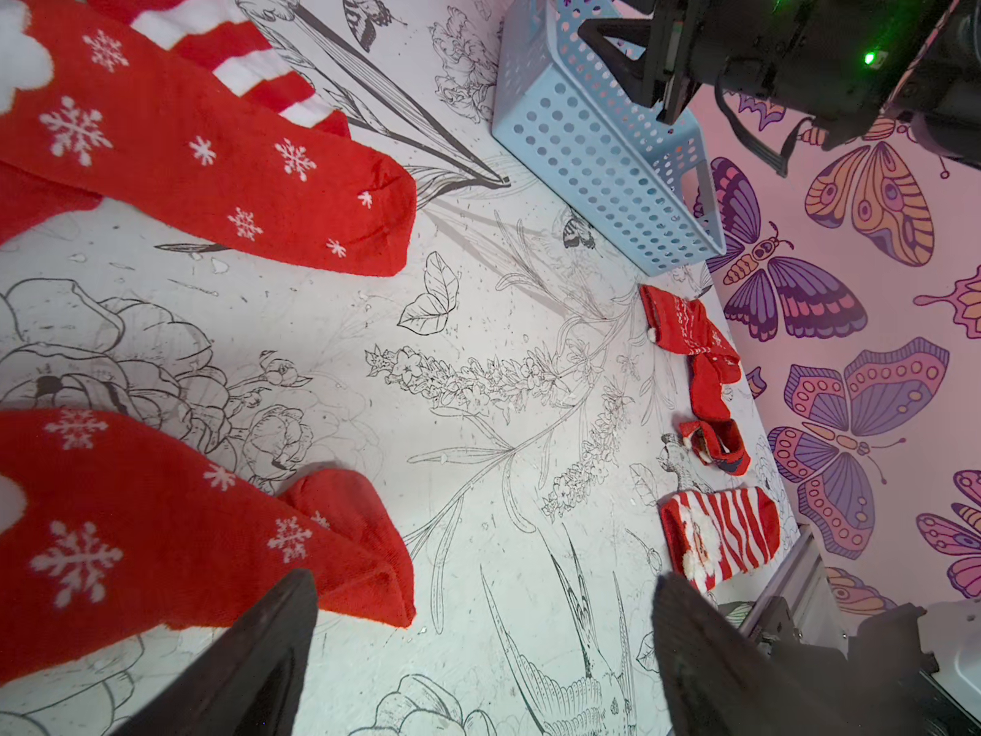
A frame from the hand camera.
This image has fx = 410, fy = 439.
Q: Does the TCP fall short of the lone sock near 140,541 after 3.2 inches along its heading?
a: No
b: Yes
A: a
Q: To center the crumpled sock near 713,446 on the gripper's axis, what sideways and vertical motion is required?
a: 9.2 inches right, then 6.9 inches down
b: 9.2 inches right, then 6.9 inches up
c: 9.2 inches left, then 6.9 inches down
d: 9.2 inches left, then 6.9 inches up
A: a
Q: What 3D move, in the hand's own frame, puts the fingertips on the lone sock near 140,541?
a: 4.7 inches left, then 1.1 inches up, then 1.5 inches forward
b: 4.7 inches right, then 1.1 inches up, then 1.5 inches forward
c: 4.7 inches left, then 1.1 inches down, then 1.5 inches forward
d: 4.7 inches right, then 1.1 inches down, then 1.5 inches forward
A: c
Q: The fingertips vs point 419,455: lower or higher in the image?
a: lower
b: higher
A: a
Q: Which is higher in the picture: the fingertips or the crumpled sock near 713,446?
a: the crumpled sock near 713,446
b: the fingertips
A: a
